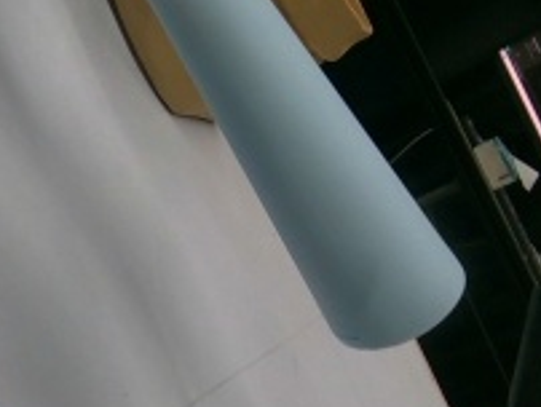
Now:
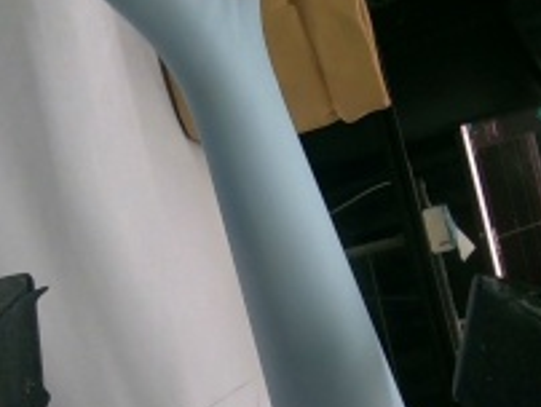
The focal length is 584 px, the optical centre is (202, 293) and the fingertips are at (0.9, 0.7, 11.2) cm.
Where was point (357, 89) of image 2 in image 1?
[331, 23]
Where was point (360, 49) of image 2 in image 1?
out of view
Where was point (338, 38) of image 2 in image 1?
out of view
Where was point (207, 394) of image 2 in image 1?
[255, 345]
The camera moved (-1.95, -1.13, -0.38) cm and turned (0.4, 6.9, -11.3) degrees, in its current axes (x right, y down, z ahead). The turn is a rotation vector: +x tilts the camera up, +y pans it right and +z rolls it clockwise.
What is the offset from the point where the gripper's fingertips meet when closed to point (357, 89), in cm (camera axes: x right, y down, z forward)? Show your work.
In image 1: (331, 23)
Lens distortion: small
With the camera's turn undone = (331, 23) rotated by (-0.4, -6.9, 11.3) degrees = (307, 57)
Shift in x = 307 - 357 = -50 px
Pixels from centre = 307 - 202 = 105 px
Depth = (focal length * move right - pixels from centre * move ahead) / shift = (584 * (-1.95) - 105 * (-0.38)) / (-50) = (-1138.8 - (-39.9)) / (-50) = -1098.9 / (-50) = 22.0 cm
Right of the camera = (x - centre x) * depth / focal length = (357 - 202) * 22.0 / 584 = 5.8 cm
Down from the camera = (y - centre y) * depth / focal length = (89 - 293) * 22.0 / 584 = -7.7 cm
From the fingertips = (right, down, depth) - fingertips = (5.8, -7.7, 22.0) - (0.9, 0.7, 11.2) = (4.9, -8.4, 10.8) cm
Between the fingers? no
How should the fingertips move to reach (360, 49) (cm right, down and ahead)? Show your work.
In image 1: out of view, so can't triangulate
Depth by eye ~ 20.2 cm
Right of the camera = (x - centre x) * depth / focal length = (360 - 202) * 20.2 / 584 = 5.5 cm
Down from the camera = (y - centre y) * depth / focal length = (49 - 293) * 20.2 / 584 = -8.4 cm
From the fingertips = (right, down, depth) - fingertips = (5.5, -8.4, 20.2) - (0.9, 0.7, 11.2) = (4.6, -9.1, 9.0) cm
Between the fingers? no
